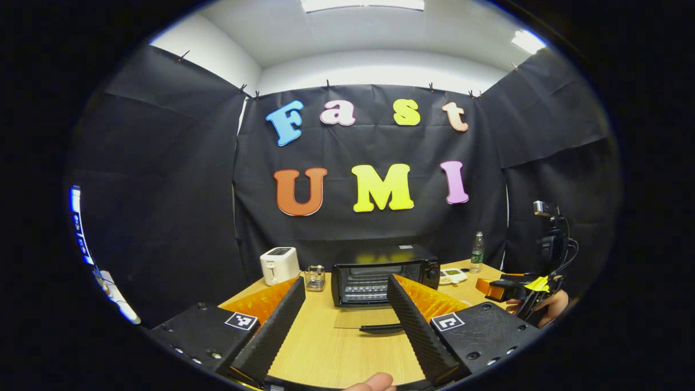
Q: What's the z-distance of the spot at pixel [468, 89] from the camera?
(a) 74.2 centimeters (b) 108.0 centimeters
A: b
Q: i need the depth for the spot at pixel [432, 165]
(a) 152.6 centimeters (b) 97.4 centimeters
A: b
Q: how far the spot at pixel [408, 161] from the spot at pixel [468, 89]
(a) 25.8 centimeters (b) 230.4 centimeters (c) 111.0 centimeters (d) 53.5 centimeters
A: c
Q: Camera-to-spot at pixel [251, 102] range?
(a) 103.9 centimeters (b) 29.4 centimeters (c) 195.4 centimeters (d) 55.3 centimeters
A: a
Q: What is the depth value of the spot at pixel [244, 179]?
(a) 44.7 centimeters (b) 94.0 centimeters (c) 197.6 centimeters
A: b
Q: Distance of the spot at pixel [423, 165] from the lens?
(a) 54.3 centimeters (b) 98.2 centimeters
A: b
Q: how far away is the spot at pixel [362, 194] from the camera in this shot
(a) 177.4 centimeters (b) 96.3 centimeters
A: b
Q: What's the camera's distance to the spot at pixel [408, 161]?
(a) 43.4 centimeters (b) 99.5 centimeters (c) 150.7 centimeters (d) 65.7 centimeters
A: b
